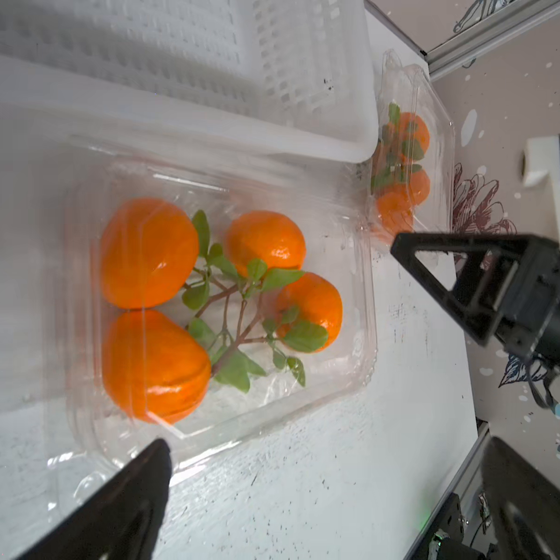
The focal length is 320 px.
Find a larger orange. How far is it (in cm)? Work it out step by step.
Location: (157, 366)
Edges: (110, 327), (193, 410)
Size in pixels = sqrt((193 - 110)^2 + (410 - 327)^2) = 117 px
Actual size: about 6.0 cm
Depth = focal length * actual size / size in pixels = 320 * 6.0 / 117 = 16.4 cm
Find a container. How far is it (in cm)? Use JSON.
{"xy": [412, 162], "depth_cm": 40.5}
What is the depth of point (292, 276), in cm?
23.2
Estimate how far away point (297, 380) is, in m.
0.30
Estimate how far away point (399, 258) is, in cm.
20.7
